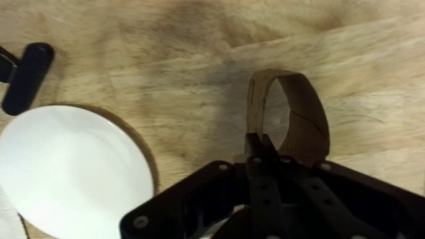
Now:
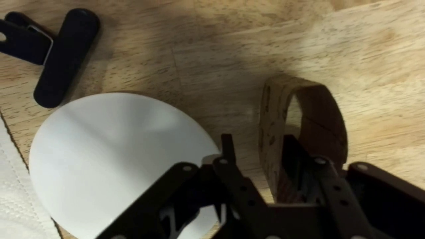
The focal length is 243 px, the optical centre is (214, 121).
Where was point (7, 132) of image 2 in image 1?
out of view
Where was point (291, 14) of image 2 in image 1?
[197, 49]
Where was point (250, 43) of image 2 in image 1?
[167, 70]
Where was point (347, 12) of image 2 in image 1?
[241, 49]
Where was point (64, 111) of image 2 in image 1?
[22, 118]
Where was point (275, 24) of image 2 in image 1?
[185, 56]
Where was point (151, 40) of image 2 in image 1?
[92, 66]
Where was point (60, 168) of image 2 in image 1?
[21, 164]
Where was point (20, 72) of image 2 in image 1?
out of view
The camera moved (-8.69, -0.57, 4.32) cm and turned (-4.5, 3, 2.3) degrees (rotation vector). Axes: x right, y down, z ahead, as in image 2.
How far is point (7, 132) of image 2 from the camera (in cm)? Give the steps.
Same point in image 1: out of view, so can't triangulate
Depth ≈ 21.5 cm
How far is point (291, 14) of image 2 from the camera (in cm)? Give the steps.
Same point in image 1: (197, 49)
Lens distortion: small
Corrected for the turn = (197, 49) rotated by (4.5, -3, -2.3) degrees = (180, 28)
Shift in x = 180 - 291 = -111 px
Pixels from centre = 180 - 214 = -34 px
Depth = (focal length * move right - pixels from centre * move ahead) / shift = (243 * (-8.69) - (-34) * 4.32) / (-111) = (-2111.67 - (-146.88)) / (-111) = -1964.79 / (-111) = 17.7 cm
